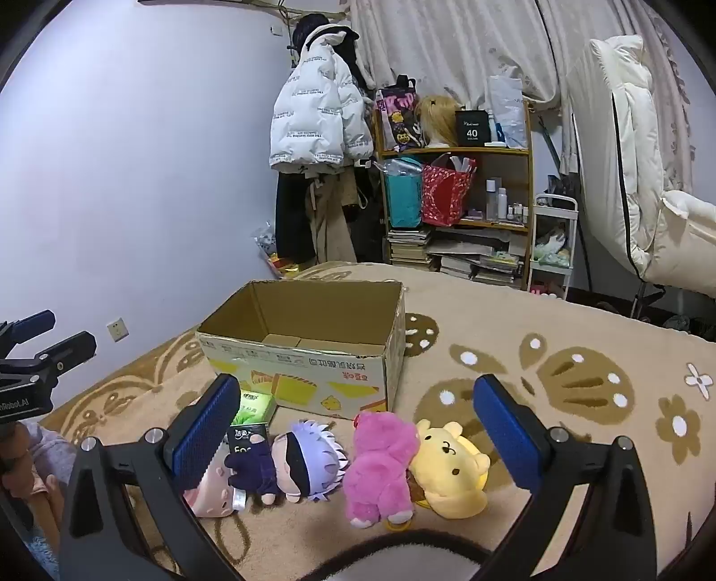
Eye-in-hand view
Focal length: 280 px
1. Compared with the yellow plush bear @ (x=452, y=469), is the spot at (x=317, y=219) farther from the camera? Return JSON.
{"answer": true}
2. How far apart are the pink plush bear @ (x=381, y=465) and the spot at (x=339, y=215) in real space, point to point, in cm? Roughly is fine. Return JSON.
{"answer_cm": 122}
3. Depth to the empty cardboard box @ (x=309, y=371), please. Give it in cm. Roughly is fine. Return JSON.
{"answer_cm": 27}
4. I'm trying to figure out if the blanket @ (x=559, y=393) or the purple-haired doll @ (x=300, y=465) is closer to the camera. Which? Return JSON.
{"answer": "purple-haired doll"}
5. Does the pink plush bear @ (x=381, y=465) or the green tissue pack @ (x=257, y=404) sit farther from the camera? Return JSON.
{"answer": "green tissue pack"}
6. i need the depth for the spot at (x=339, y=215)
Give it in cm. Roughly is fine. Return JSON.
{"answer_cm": 129}
